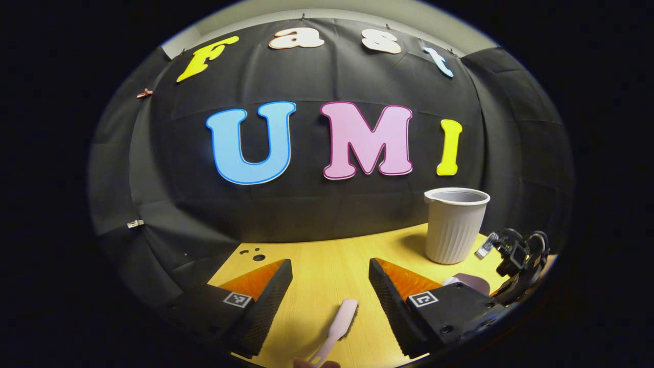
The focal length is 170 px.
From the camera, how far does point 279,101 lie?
1.548 ft

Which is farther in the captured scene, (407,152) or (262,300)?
(407,152)

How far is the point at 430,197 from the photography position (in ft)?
1.488

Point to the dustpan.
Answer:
(467, 281)

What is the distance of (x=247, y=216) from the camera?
56.5cm

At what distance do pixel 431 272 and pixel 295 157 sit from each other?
2.007 ft

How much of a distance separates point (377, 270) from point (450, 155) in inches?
30.55

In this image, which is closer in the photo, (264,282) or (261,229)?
(264,282)

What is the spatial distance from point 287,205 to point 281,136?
10.83 inches

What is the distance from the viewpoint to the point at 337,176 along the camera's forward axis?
0.566 m

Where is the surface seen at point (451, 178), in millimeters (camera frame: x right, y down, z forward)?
(622, -45, 642)

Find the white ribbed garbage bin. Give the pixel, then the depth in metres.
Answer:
(453, 225), 0.358 metres

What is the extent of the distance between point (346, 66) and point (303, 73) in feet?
0.569

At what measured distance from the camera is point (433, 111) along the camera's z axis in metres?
0.547

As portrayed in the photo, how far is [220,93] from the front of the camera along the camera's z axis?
0.419 metres

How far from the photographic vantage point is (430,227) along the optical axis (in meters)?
0.450

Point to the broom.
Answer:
[337, 321]

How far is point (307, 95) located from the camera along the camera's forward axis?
0.485m

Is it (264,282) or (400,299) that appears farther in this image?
(264,282)

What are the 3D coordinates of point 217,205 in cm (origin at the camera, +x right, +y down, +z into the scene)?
(-42.8, 8.5, 53.0)
